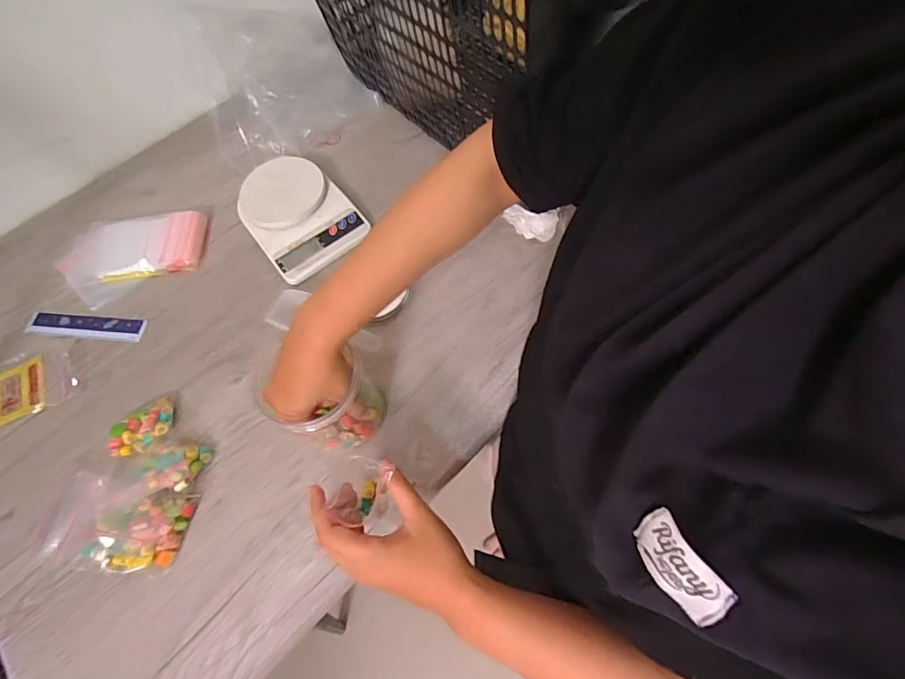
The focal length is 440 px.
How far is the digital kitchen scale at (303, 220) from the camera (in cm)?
58.6
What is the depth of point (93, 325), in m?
0.553
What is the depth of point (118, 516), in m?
0.414
